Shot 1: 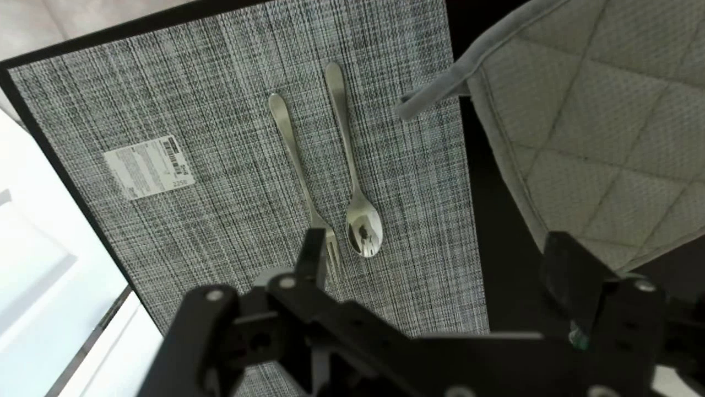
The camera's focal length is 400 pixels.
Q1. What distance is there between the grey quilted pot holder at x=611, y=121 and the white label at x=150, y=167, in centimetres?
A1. Roughly 33.2cm in a straight line.

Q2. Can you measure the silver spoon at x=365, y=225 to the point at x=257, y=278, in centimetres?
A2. Roughly 11.9cm.

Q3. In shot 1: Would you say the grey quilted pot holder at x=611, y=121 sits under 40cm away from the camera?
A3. yes

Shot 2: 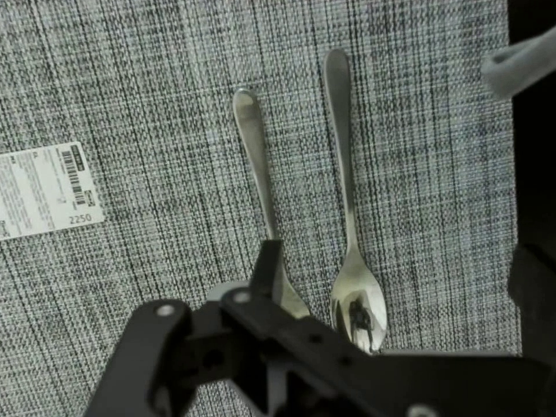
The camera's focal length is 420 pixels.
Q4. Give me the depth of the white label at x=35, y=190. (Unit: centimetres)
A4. 23.7cm.

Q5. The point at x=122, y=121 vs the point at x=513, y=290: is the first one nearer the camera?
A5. no

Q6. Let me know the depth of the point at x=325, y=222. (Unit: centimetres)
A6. The depth is 24.1cm.

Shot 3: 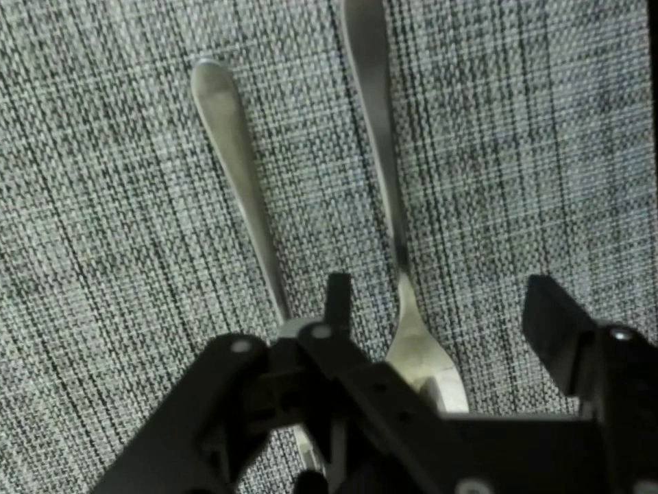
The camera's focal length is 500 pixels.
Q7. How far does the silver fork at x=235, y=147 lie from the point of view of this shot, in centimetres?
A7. About 16.1cm.

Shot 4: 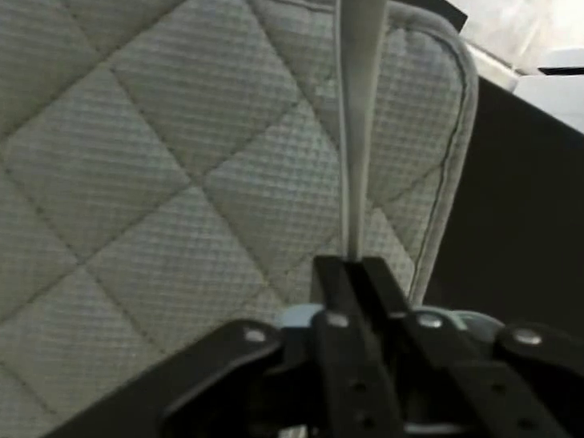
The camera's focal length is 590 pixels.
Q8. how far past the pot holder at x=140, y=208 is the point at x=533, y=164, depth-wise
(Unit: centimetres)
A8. Depth difference is 16.8cm.

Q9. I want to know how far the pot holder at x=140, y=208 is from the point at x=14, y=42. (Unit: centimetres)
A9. Estimated: 7.0cm.

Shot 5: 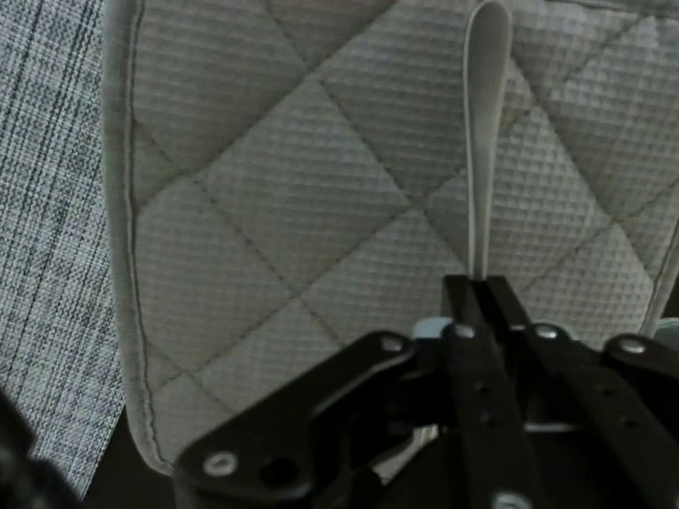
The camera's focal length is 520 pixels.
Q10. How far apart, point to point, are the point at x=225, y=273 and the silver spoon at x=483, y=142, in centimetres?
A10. ~9.5cm

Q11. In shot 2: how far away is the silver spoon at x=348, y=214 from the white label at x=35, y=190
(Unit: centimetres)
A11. It comes to 16.8cm.

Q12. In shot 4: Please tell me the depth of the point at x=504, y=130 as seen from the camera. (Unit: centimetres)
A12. Roughly 37.0cm.

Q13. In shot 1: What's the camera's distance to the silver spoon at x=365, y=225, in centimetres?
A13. Approximately 36.3cm.

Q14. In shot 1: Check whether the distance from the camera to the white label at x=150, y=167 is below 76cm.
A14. yes

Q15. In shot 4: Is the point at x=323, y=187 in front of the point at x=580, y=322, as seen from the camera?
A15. yes

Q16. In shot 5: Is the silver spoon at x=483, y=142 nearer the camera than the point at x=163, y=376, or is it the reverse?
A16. Going with the silver spoon at x=483, y=142.

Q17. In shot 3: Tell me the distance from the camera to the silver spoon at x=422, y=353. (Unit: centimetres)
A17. The silver spoon at x=422, y=353 sits about 18.3cm away.

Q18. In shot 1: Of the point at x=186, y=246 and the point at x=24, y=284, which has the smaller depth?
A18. The point at x=186, y=246 is in front.

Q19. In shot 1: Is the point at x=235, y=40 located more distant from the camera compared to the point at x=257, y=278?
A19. no

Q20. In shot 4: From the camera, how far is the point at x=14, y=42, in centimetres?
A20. The point at x=14, y=42 sits about 19.0cm away.

